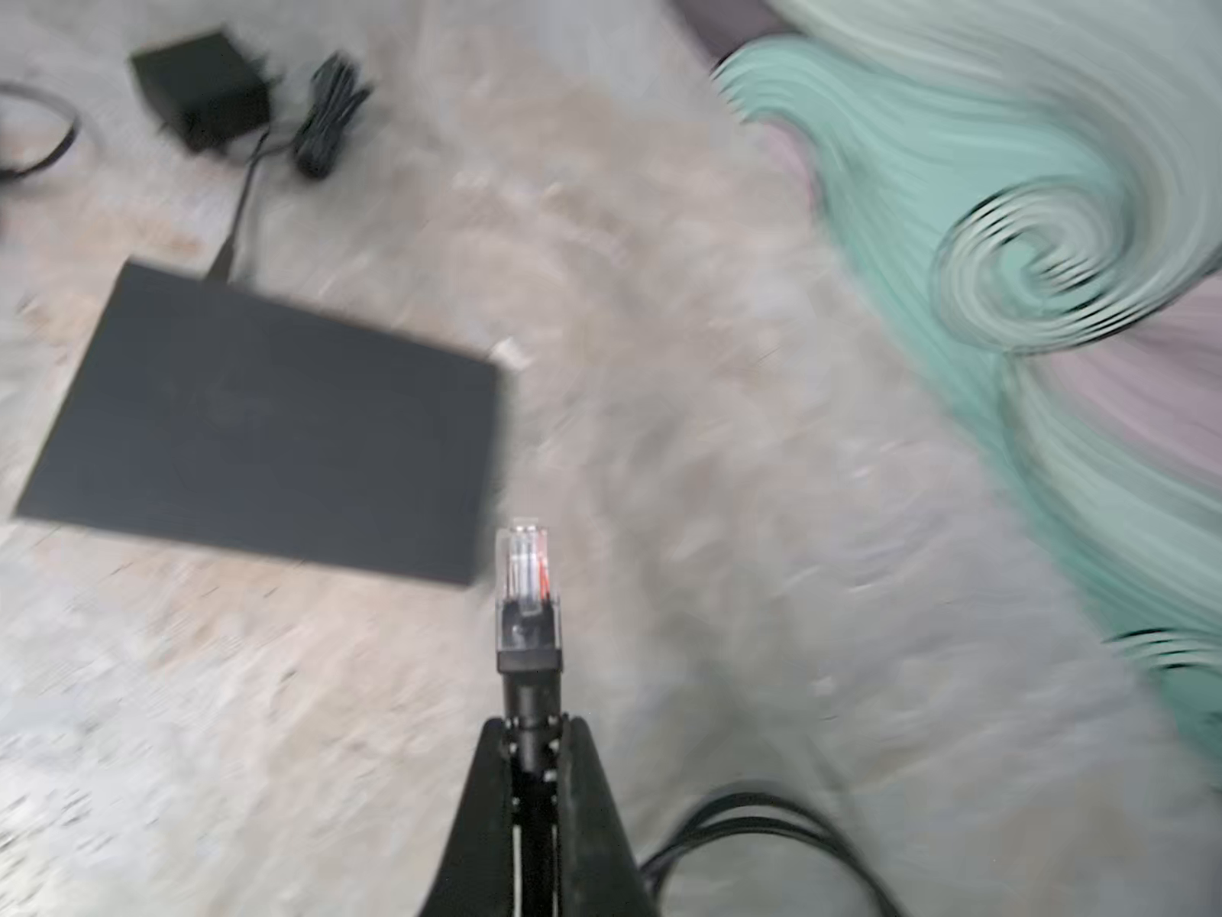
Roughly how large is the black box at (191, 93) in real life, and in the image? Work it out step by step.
Real size ≈ 5.0 cm
Edges: (155, 111), (252, 65)
Size in pixels = √((252 − 155)² + (111 − 65)²) = 107 px
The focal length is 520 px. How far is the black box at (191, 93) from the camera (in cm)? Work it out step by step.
Distance from the camera = focal length × real size ÷ size in pixels = 520 × 5.0 ÷ 107 = 24.3 cm
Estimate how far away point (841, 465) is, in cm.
35.5
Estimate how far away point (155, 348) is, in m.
0.204
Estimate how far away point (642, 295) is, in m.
0.338
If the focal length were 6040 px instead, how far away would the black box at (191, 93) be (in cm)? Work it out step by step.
Distance from the camera = focal length × real size ÷ size in pixels = 6040 × 5.0 ÷ 107 = 282.2 cm
